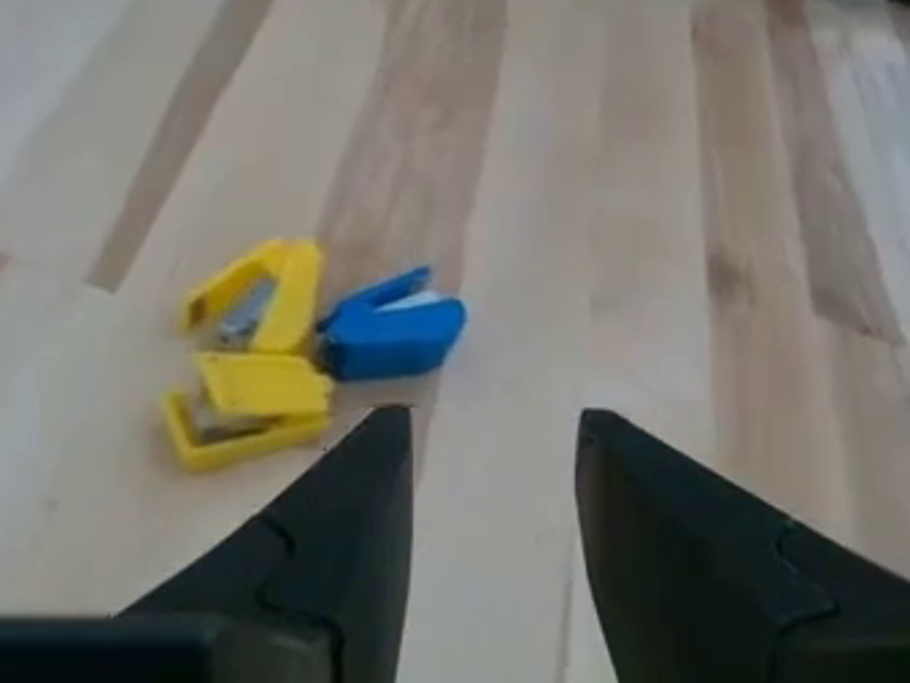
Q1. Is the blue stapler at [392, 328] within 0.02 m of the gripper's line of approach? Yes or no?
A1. no

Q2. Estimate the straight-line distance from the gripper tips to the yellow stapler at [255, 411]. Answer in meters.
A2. approximately 0.106 m

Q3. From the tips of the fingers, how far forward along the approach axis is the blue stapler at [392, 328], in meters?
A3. approximately 0.117 m

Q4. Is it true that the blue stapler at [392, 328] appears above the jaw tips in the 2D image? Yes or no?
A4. yes

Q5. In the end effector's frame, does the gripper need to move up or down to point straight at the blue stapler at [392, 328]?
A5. down

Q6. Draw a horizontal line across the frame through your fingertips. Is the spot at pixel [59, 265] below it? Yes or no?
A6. no

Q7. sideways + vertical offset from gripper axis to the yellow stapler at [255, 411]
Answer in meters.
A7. 0.048 m left, 0.042 m down

